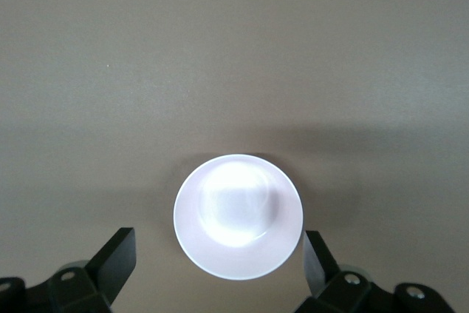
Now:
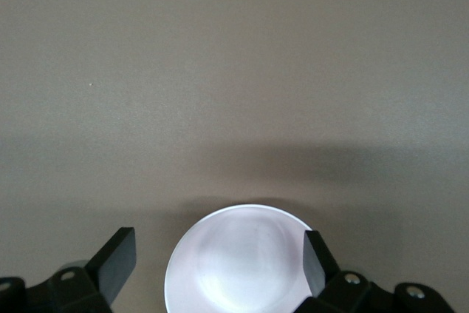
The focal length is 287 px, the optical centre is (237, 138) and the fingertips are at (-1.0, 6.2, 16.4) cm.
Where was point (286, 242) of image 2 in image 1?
[268, 189]
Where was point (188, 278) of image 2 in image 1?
[192, 215]
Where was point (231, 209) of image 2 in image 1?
[224, 161]
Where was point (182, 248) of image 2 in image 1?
[186, 190]
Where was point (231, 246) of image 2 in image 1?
[225, 191]
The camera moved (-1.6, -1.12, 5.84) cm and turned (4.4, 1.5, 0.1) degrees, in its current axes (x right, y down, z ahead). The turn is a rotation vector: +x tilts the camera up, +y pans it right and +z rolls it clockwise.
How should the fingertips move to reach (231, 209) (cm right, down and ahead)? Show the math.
Match in image 1: (224, 161)
Lens distortion: small
With the camera's turn undone = (224, 161) rotated by (-4.4, -1.5, -0.1) degrees = (216, 183)
Shift in y = 183 - 209 = -26 px
Pixels from centre = 183 - 138 = 45 px
Depth = (focal length * move down - pixels from centre * move ahead) / shift = (287 * (-1.12) - 45 * 5.84) / (-26) = (-321.44 - 262.8) / (-26) = -584.24 / (-26) = 22.5 cm
Right of the camera = (x - centre x) * depth / focal length = (231 - 237) * 22.5 / 287 = -0.5 cm
Down from the camera = (y - centre y) * depth / focal length = (209 - 138) * 22.5 / 287 = 5.6 cm
From the fingertips = (right, down, depth) - fingertips = (-0.5, 5.6, 22.5) - (-1.0, 6.2, 16.4) = (0.5, -0.6, 6.1) cm
Is that point where the fingertips would close? no
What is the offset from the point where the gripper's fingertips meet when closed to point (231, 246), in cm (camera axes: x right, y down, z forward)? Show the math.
Match in image 1: (225, 191)
Lens distortion: small
With the camera's turn undone = (225, 191) rotated by (-4.4, -1.5, -0.1) degrees = (217, 214)
Shift in y = 214 - 246 = -32 px
Pixels from centre = 214 - 138 = 76 px
Depth = (focal length * move down - pixels from centre * move ahead) / shift = (287 * (-1.12) - 76 * 5.84) / (-32) = (-321.44 - 443.84) / (-32) = -765.28 / (-32) = 23.9 cm
Right of the camera = (x - centre x) * depth / focal length = (231 - 237) * 23.9 / 287 = -0.5 cm
Down from the camera = (y - centre y) * depth / focal length = (246 - 138) * 23.9 / 287 = 9.0 cm
From the fingertips = (right, down, depth) - fingertips = (-0.5, 9.0, 23.9) - (-1.0, 6.2, 16.4) = (0.5, 2.8, 7.5) cm
Is that point where the fingertips would close? no
